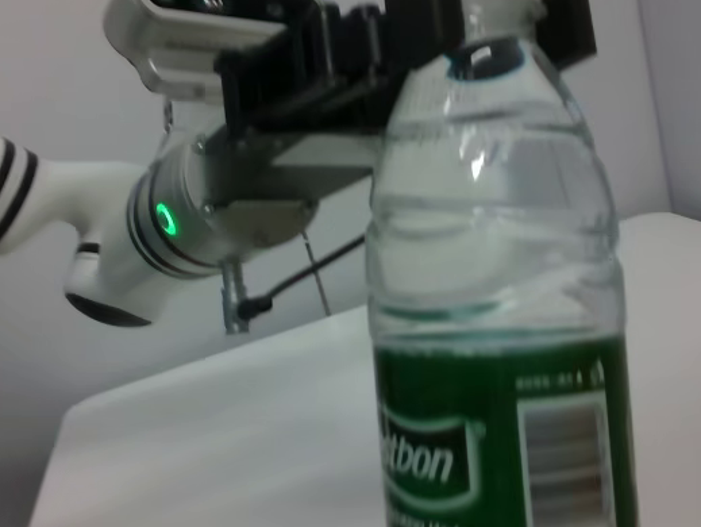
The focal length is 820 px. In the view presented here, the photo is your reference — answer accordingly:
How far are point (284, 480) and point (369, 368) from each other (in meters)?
0.147

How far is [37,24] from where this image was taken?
2.225 ft

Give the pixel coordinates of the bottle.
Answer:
[497, 335]

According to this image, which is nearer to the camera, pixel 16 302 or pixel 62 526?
pixel 62 526

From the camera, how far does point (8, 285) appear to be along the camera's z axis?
714mm

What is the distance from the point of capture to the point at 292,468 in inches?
20.59

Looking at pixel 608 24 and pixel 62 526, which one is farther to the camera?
pixel 608 24

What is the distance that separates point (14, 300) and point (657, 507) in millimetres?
550

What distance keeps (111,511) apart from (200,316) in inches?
10.18

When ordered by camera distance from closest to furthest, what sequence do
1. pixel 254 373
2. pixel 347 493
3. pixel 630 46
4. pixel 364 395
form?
pixel 347 493, pixel 364 395, pixel 254 373, pixel 630 46

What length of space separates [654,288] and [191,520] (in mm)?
388

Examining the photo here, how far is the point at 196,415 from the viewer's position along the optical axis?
0.637 meters

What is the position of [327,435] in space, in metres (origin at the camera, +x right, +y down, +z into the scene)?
(-0.015, 0.116, 0.550)

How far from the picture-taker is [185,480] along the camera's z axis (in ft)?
1.781

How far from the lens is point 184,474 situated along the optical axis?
1.809 ft

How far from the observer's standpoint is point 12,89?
68.7 centimetres

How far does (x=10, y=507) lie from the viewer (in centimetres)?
76.4

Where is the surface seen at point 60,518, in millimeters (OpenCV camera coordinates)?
(-190, 166, 540)
